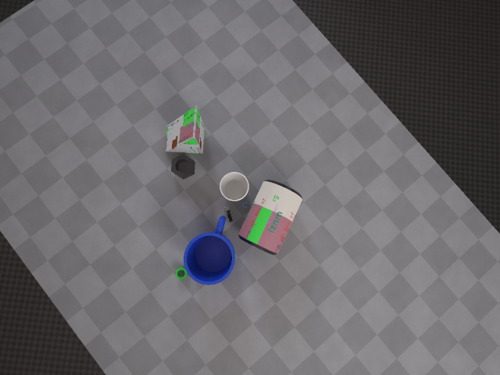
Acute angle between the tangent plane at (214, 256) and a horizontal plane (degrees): 0 degrees
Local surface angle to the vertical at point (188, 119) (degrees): 35 degrees
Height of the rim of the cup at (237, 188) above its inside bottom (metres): 0.04 metres
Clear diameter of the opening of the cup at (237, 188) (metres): 0.05 metres
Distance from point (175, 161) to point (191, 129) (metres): 0.09 metres
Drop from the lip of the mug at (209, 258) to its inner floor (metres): 0.07 metres
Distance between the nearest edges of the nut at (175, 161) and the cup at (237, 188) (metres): 0.06 metres
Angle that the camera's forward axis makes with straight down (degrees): 7 degrees
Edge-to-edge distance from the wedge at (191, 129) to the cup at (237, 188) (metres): 0.07 metres
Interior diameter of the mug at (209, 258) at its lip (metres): 0.07 metres
